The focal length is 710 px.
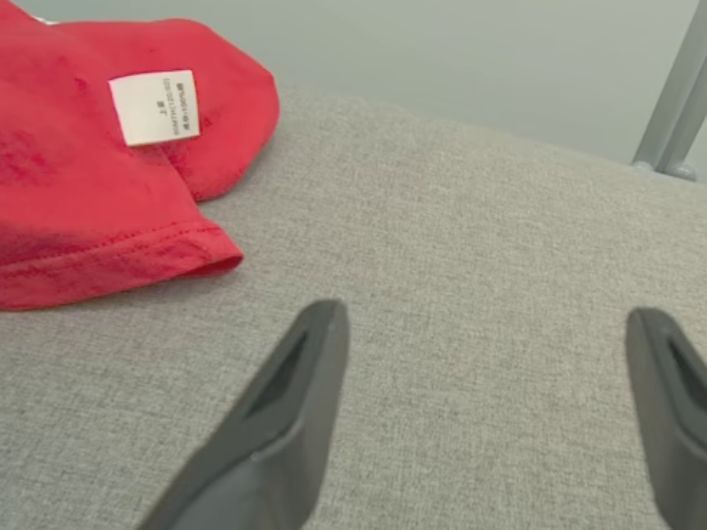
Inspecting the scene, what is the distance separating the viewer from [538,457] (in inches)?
8.67

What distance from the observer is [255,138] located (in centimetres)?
32.6

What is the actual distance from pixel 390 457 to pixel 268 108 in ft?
0.628

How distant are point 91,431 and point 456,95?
59.6 centimetres

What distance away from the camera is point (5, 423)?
0.690ft

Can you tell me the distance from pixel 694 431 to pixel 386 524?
13.9 centimetres

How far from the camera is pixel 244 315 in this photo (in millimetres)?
254

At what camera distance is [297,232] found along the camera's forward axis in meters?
0.297

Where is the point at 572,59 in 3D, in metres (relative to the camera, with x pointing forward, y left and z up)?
(0.691, -0.220, 0.210)

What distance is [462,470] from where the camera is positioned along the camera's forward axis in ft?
0.699

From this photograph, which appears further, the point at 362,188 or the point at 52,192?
the point at 362,188

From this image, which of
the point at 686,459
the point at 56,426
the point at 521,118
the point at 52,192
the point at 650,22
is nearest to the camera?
the point at 686,459

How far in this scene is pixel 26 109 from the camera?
245mm

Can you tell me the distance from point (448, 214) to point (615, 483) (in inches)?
6.00

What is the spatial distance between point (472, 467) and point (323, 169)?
0.177 metres

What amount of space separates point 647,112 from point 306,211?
53.3 cm

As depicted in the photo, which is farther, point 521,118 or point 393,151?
point 521,118

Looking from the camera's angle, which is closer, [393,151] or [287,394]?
[287,394]

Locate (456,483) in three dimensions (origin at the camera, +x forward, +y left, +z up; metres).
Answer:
(0.209, -0.031, -0.066)

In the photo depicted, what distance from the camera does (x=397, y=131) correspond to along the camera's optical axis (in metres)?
0.404

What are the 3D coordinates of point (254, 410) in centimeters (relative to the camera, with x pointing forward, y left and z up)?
(8.4, 1.1, -1.7)

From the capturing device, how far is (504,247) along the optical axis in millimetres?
312

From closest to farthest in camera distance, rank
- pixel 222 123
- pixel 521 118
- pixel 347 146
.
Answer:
pixel 222 123 → pixel 347 146 → pixel 521 118
